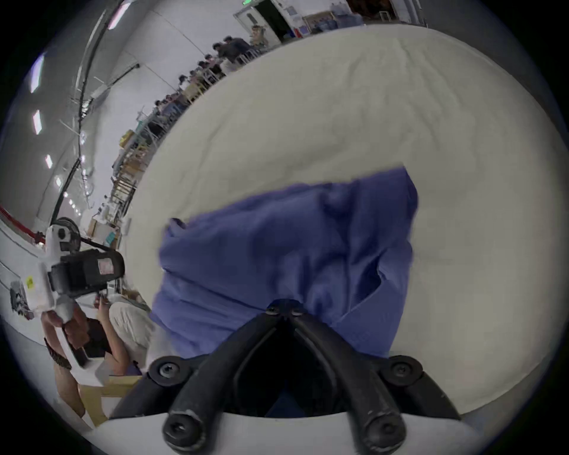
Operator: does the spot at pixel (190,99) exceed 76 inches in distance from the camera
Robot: yep
